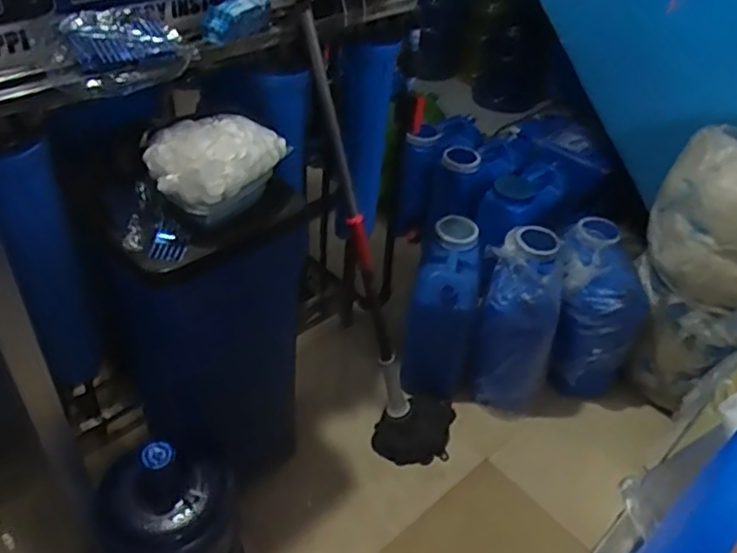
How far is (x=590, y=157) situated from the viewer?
2.132 metres

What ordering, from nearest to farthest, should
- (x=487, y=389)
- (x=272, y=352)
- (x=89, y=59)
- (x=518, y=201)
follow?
(x=89, y=59)
(x=272, y=352)
(x=487, y=389)
(x=518, y=201)

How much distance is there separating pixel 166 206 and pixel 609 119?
155.3cm

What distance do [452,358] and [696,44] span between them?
1135 millimetres

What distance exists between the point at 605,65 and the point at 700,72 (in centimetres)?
26.5

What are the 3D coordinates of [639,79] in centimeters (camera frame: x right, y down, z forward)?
(81.5, -59.1, 190.9)

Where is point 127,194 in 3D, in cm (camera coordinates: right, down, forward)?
(-43.7, -15.0, 115.5)

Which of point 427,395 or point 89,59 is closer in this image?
point 89,59

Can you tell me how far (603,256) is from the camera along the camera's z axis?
1.615 meters

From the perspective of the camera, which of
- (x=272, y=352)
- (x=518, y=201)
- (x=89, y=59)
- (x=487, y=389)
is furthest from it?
(x=518, y=201)

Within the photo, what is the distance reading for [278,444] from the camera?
5.216 ft

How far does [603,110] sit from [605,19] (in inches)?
10.91

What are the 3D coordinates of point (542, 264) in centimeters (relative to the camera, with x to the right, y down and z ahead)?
(44.9, -3.0, 164.2)

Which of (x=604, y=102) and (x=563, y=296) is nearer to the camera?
(x=563, y=296)

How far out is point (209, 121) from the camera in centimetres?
99.5

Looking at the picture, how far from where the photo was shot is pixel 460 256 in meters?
1.606

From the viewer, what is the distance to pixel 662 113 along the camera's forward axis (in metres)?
1.930

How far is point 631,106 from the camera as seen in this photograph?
1.981m

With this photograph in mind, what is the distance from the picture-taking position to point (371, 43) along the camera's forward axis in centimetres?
123.5

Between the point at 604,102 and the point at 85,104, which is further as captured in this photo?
the point at 604,102

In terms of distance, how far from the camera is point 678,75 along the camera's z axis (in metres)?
1.851

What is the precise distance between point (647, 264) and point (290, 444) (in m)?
1.006

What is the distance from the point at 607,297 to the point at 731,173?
385mm
